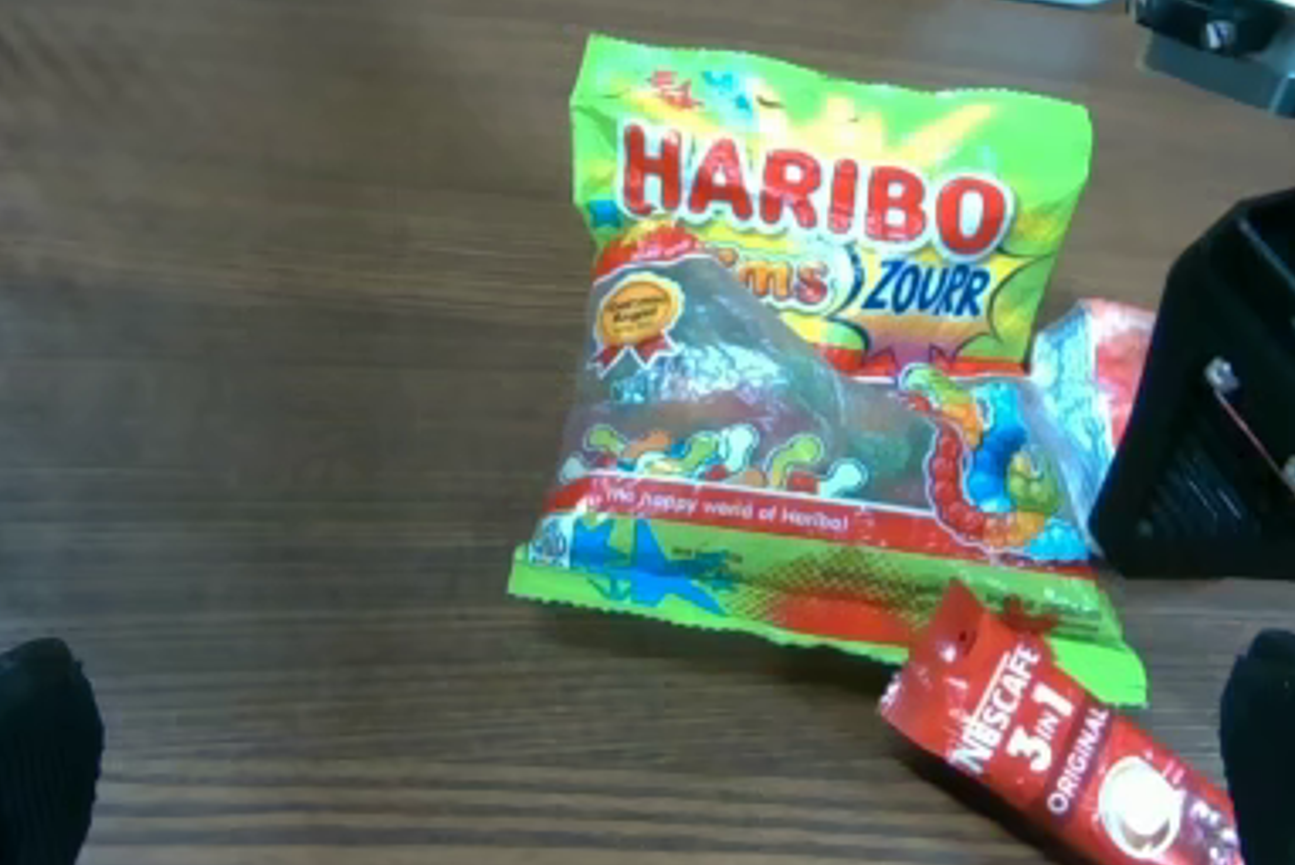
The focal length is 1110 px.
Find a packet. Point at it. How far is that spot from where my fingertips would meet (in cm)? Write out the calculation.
Where the fingertips would meet: pixel (658, 701), depth ≈ 9.5 cm
Packet: pixel (984, 703), depth ≈ 22.3 cm
Forward = object depth - fingertip depth = 22.3 - 9.5 = 12.8 cm
Right of the fingertips ≈ 6.5 cm
Down from the fingertips ≈ 4.6 cm
Total distance = √(forward² + right² + down²) = √(12.8² + 6.5² + 4.6²) = 15.1 cm
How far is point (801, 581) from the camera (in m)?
0.23
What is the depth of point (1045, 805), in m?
0.22
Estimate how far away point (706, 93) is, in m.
0.30
